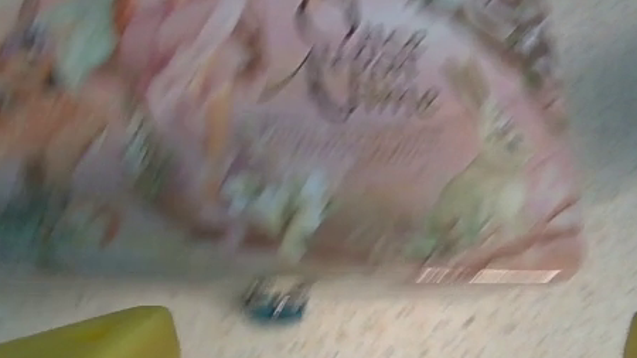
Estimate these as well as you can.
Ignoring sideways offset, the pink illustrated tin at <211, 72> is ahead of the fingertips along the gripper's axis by 13cm.
